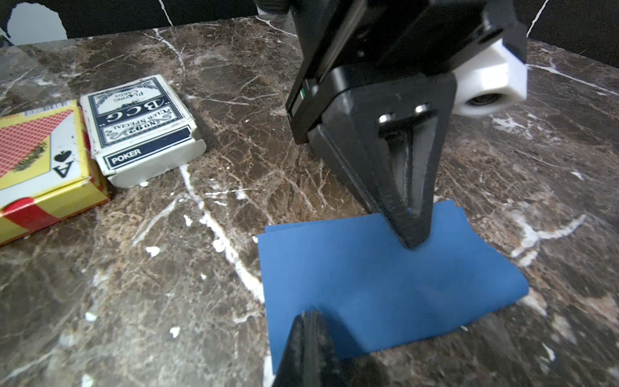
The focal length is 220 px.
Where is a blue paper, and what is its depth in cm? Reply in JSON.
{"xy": [392, 296], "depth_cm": 10.5}
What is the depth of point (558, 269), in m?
0.12
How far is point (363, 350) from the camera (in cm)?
9.5
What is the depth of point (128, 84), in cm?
19.4
